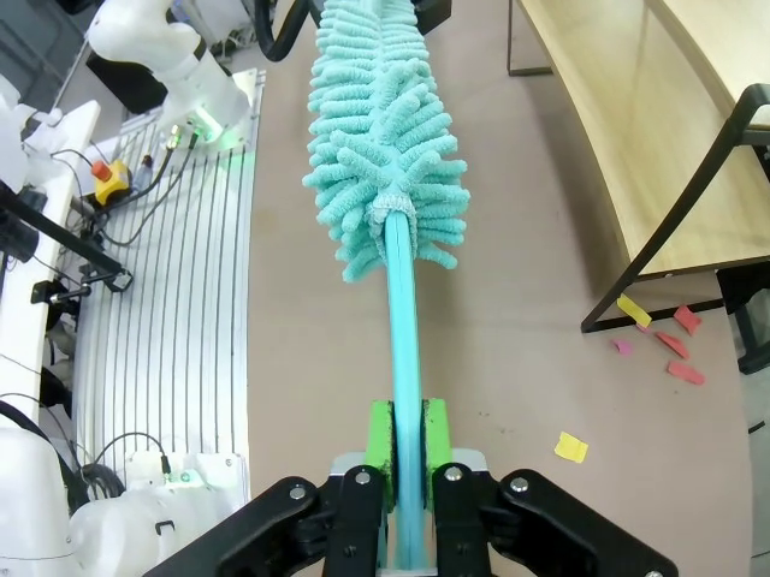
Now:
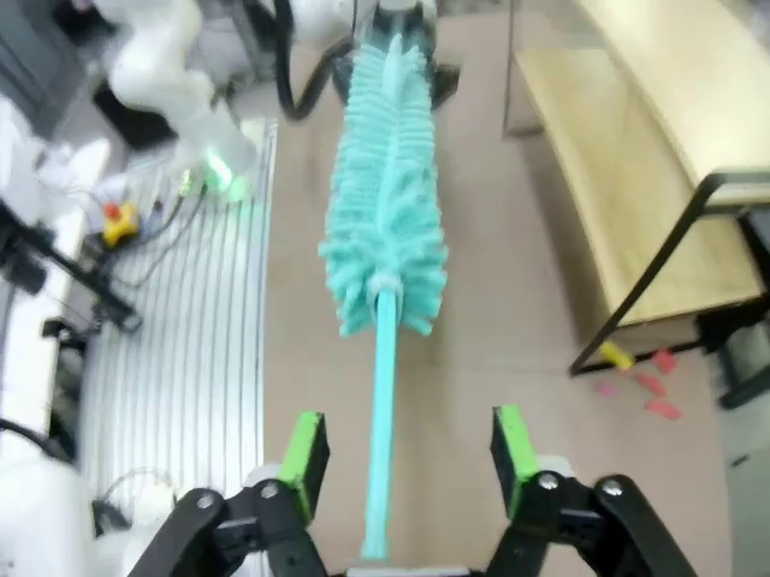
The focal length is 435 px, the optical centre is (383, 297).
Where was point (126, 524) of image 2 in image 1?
[122, 488]
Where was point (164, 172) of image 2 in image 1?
[154, 127]
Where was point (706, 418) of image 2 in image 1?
[731, 384]
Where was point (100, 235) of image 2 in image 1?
[91, 194]
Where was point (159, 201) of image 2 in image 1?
[149, 155]
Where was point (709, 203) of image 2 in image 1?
[748, 129]
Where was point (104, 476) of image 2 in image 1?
[96, 439]
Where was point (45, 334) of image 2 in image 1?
[35, 299]
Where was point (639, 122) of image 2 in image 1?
[656, 56]
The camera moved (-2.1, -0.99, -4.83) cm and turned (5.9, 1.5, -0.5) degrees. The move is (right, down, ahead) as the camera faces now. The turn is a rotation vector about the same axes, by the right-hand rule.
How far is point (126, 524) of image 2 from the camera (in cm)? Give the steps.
Same point in image 1: (122, 488)
Lens distortion: too large to triangulate
Estimated depth ≈ 63.4 cm
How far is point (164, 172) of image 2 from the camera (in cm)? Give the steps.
Same point in image 1: (154, 127)
Lens distortion: too large to triangulate
Estimated depth ≈ 96.2 cm
